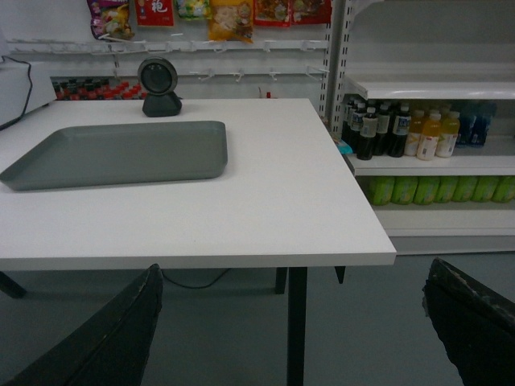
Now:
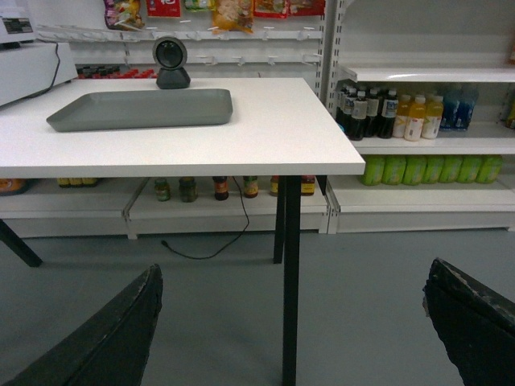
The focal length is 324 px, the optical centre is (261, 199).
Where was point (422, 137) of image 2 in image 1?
[436, 155]
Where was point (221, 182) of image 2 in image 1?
hidden
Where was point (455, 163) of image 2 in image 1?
[470, 182]
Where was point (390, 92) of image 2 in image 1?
[402, 108]
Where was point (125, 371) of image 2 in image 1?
on the gripper
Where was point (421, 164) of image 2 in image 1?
[433, 183]
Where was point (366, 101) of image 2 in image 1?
[376, 118]
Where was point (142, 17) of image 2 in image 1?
[132, 26]
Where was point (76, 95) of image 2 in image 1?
[48, 128]
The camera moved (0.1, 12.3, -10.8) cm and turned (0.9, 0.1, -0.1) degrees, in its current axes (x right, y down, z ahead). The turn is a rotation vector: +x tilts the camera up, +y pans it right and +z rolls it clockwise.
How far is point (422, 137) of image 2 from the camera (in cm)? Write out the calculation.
Match in image 1: (436, 155)
Lens distortion: small
Without the rotation = (436, 155) rotated by (-0.9, -0.1, 0.1) degrees = (435, 161)
Parallax in y = 161 - 137 = 24 px
Pixels from centre = 161 - 199 = -38 px
Depth = (focal length * move down - pixels from centre * move ahead) / parallax = (324 * 12.3 - (-38) * (-10.8)) / 24 = (3985.2 - 410.4) / 24 = 3574.8 / 24 = 149.0 cm
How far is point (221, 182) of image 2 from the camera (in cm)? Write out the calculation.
Match in image 1: hidden, so can't triangulate
Depth: about 148.2 cm
